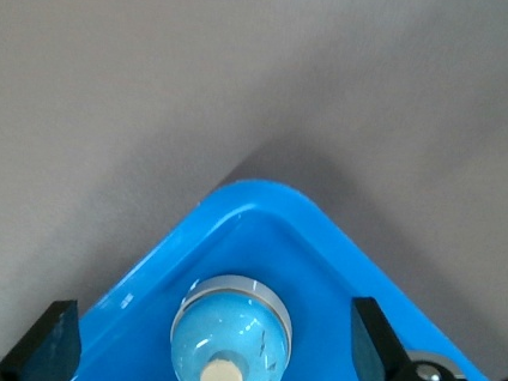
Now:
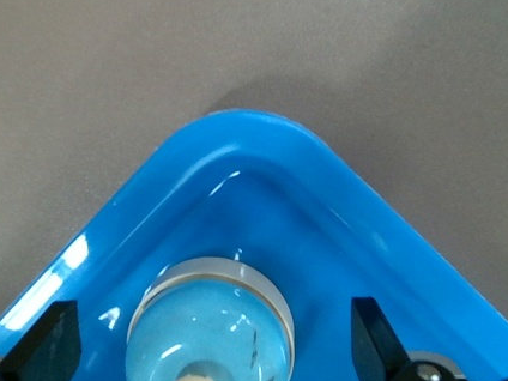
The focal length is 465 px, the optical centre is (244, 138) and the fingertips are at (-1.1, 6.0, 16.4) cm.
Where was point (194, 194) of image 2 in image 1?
[221, 232]
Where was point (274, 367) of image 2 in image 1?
[276, 355]
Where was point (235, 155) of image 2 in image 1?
[253, 210]
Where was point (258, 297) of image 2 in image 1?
[265, 306]
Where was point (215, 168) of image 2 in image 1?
[238, 218]
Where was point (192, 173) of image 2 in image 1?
[221, 223]
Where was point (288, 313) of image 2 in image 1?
[287, 316]
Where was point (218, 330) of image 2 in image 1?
[237, 328]
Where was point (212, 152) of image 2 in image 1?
[237, 209]
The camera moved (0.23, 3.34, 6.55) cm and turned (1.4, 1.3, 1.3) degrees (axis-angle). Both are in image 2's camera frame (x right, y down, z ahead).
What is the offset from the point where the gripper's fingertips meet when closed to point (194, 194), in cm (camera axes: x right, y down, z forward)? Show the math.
Same point in image 1: (221, 232)
Lens distortion: small
Without the rotation = (221, 232) rotated by (-1.4, -1.3, -1.3) degrees = (213, 245)
Disparity in y = 245 − 194 = 51 px
Pixels from centre = 245 − 138 = 107 px
Depth = (focal length × move down − pixels from centre × move ahead) / disparity = (465 × 3.34 − 107 × 6.55) / 51 = (1553.1 − 700.85) / 51 = 852.25 / 51 = 16.7 cm
Right of the camera = (x − centre x) × depth / focal length = (194 − 244) × 16.7 / 465 = -1.8 cm
Down from the camera = (y − centre y) × depth / focal length = (194 − 138) × 16.7 / 465 = 2.0 cm
From the fingertips = (right, down, depth) − fingertips = (-1.8, 2.0, 16.7) − (-1.1, 6.0, 16.4) = (-0.7, -4.0, 0.3) cm
If I closed now, would that point be between the fingertips? no
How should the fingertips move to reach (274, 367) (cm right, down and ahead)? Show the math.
Same point in image 1: (276, 355)
Lens distortion: small
Without the rotation = (276, 355) rotated by (-1.4, -1.3, -1.3) degrees = (271, 368)
Disparity in x = 271 − 274 = -3 px, too small to triangulate
Estimated depth ≈ 15.4 cm
Right of the camera = (x − centre x) × depth / focal length = (274 − 244) × 15.4 / 465 = 1.0 cm
Down from the camera = (y − centre y) × depth / focal length = (367 − 138) × 15.4 / 465 = 7.6 cm
From the fingertips = (right, down, depth) − fingertips = (1.0, 7.6, 15.4) − (-1.1, 6.0, 16.4) = (2.1, 1.6, -1.0) cm
If I closed now, would that point be between the fingertips? maybe
